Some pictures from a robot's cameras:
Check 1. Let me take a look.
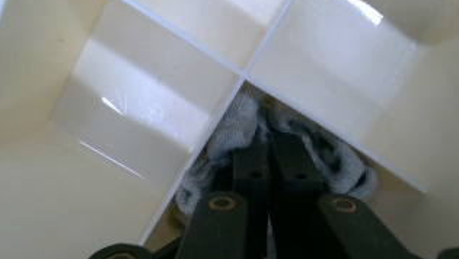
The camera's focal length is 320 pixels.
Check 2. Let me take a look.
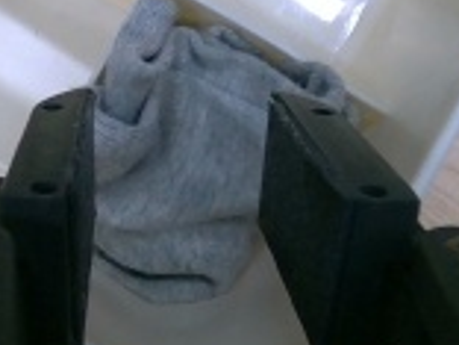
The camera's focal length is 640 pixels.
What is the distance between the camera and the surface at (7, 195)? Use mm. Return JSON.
{"result_mm": 70}
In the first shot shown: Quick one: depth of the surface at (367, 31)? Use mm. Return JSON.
{"result_mm": 121}
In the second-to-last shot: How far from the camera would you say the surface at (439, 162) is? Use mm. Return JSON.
{"result_mm": 86}
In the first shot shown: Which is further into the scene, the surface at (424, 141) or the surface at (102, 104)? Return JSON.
{"result": "surface at (102, 104)"}
